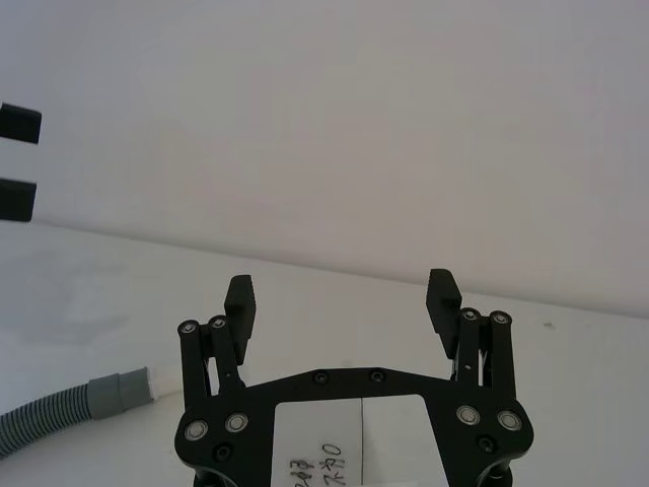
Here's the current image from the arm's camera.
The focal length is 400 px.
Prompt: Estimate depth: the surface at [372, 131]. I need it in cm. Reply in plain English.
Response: It's about 37.8 cm away.

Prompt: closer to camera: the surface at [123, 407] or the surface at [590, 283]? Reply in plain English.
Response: The surface at [123, 407], I think.

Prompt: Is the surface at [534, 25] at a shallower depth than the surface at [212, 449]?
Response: no

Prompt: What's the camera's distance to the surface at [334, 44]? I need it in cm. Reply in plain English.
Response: Depth: 34.5 cm.

